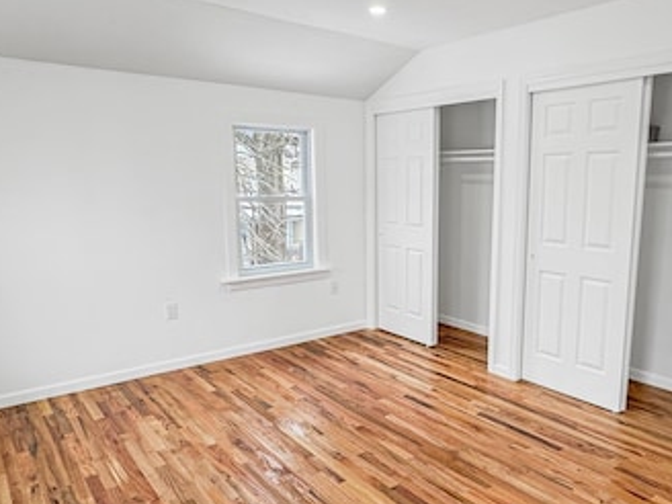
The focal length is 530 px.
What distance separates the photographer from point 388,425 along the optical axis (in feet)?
10.6

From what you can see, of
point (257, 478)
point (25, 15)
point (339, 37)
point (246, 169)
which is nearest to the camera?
point (257, 478)

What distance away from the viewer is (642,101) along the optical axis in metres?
2.92

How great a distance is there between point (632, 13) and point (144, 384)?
13.4 feet

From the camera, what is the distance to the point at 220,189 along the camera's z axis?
14.7 feet

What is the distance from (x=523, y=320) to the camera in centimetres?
375

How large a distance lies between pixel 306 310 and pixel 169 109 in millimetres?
2057

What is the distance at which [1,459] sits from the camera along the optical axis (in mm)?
3110

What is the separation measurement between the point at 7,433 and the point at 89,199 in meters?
1.56

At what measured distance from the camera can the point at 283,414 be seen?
3.49 meters

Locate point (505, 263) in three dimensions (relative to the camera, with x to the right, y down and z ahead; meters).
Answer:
(1.28, 0.09, 3.81)

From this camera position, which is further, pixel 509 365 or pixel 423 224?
pixel 423 224

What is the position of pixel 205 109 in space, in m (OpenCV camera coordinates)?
(-0.96, -1.10, 4.36)

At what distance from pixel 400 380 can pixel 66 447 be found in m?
2.14

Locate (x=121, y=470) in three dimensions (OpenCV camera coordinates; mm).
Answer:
(-1079, 1141, 2918)

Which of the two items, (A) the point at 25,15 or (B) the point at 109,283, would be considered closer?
(A) the point at 25,15

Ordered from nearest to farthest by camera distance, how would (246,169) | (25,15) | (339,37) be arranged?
(25,15) → (339,37) → (246,169)

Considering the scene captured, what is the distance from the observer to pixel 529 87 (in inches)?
137

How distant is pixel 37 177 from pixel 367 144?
265 centimetres

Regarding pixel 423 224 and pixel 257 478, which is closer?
pixel 257 478

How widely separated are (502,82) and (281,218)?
2.28 m

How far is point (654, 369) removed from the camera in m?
3.54

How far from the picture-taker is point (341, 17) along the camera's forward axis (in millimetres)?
3568
